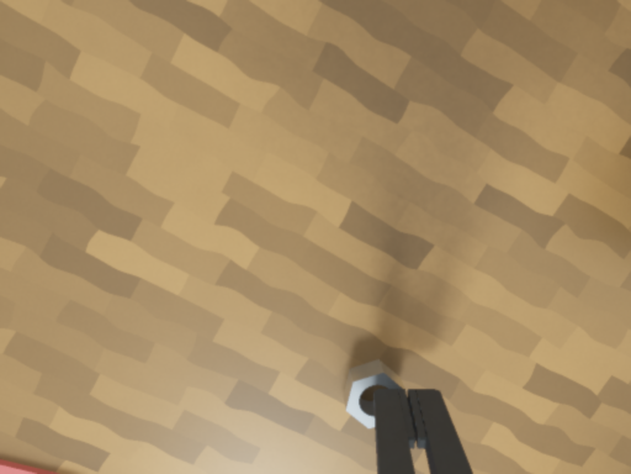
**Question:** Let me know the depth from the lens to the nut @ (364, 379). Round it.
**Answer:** 15 cm

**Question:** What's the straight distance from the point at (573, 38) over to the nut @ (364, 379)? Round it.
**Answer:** 11 cm

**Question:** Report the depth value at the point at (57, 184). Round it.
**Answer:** 14 cm

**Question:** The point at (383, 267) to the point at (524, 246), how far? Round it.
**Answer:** 4 cm

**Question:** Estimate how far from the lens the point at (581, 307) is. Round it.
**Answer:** 16 cm

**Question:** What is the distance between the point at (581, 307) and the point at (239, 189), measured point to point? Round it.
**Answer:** 11 cm

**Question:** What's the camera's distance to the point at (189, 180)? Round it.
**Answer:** 14 cm

